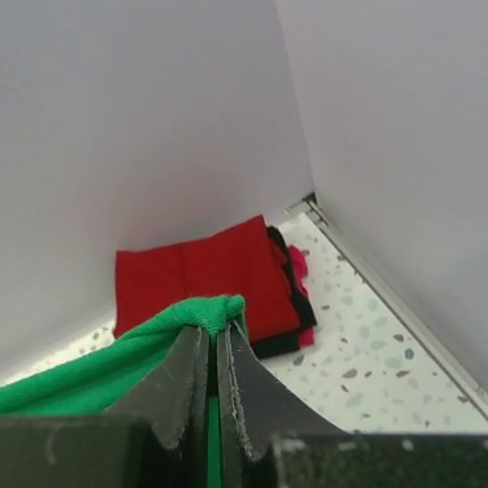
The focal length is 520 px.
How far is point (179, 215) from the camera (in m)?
0.815
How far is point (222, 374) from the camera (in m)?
0.103
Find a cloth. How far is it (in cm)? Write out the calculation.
Location: (232, 261)
Opposite edges: (118, 314), (283, 272)
Size in the image = √((283 − 118)² + (314 − 272)²) = 170 px
Real size ≈ 24.3 cm
Depth = focal length × real size ÷ size in the image = 520 × 24.3 ÷ 170 = 74.3 cm
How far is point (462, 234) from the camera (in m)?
0.529
